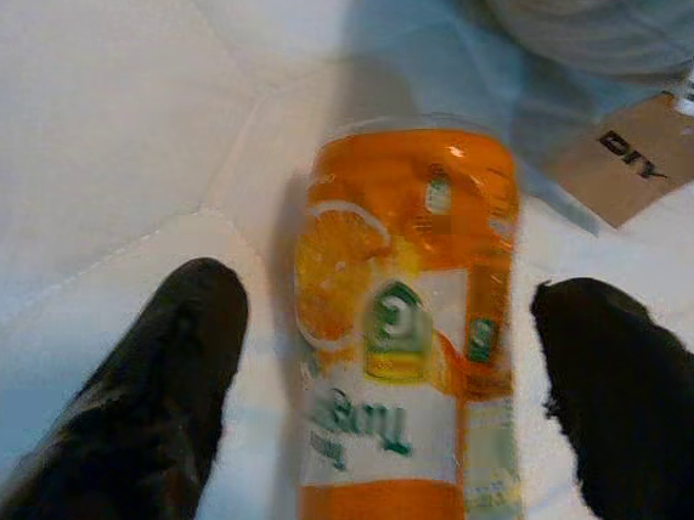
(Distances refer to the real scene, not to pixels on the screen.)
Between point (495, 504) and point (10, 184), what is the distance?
14.1 centimetres

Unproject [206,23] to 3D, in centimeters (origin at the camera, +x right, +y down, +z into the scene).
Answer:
(-4.3, -7.2, 14.7)

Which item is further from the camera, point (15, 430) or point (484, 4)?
point (484, 4)

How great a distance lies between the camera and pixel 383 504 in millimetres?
108

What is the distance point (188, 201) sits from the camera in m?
0.138

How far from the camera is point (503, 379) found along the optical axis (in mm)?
113

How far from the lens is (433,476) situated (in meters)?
0.108

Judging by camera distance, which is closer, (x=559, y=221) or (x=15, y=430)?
(x=15, y=430)

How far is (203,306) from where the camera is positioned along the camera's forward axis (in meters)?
0.082

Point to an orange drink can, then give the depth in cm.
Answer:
(407,340), 11.0 cm

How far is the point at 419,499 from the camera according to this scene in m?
0.107

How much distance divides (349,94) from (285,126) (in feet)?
0.093

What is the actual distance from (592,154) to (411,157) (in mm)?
105

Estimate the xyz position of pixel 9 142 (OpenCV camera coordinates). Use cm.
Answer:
(-8.7, -3.0, 12.6)

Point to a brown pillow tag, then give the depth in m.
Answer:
(639, 157), 0.172 m

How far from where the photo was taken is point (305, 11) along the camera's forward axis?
0.161 meters

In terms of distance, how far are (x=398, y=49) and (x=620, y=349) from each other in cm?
13.8

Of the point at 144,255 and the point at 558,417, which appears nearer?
the point at 558,417

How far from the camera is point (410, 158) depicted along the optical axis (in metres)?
0.112
